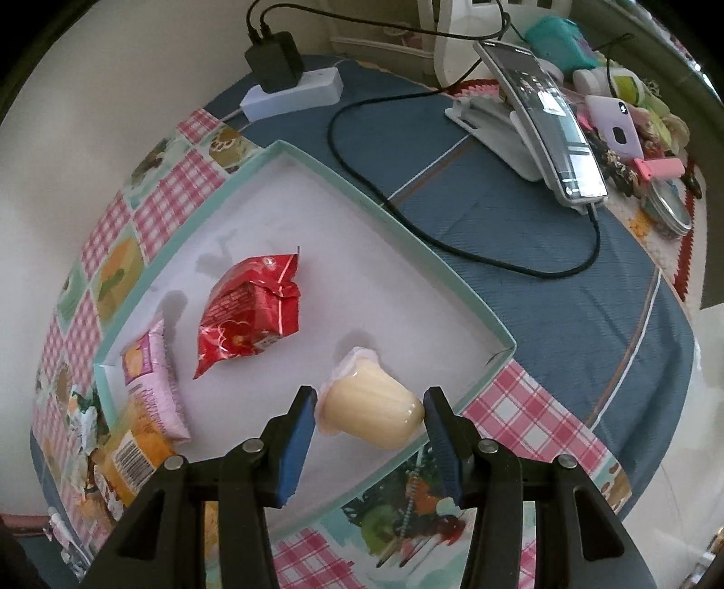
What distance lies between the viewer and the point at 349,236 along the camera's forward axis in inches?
7.31

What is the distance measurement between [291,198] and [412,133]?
0.121 metres

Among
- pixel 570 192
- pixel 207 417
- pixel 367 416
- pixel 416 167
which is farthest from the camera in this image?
pixel 416 167

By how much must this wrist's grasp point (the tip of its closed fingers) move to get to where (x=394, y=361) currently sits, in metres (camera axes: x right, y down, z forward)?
(0.015, -0.012, 0.033)

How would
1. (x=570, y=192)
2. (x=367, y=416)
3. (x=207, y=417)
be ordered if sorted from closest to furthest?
(x=367, y=416), (x=570, y=192), (x=207, y=417)

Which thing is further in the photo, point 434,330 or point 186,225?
point 186,225

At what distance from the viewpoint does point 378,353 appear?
0.541ft

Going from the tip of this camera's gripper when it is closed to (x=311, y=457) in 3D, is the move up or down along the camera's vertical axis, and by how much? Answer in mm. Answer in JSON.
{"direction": "down", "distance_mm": 50}

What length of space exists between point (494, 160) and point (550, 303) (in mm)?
126

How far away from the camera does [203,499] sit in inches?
2.39

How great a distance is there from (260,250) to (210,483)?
17.2cm

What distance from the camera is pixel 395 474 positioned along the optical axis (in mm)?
149

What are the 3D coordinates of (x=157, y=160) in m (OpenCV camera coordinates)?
(-0.292, -0.222, 0.257)

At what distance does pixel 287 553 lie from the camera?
14.2cm

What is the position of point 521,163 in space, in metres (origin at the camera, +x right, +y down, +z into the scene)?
(0.125, -0.126, 0.174)

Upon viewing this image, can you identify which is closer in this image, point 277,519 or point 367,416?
point 367,416

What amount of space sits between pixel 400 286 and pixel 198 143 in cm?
31.9

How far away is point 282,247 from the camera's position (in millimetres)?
194

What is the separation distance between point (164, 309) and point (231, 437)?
0.432 ft

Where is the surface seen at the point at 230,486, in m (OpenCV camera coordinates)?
(-0.036, 0.044, 0.057)

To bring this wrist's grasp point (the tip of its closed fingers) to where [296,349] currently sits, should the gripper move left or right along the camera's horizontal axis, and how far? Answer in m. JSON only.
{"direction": "left", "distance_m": 0.046}

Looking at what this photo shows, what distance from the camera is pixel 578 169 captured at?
0.455 ft

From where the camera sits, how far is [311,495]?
152mm

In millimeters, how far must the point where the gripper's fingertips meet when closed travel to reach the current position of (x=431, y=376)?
46

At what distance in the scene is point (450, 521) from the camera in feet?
0.422

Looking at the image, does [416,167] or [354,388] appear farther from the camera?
[416,167]

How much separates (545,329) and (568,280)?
42 mm
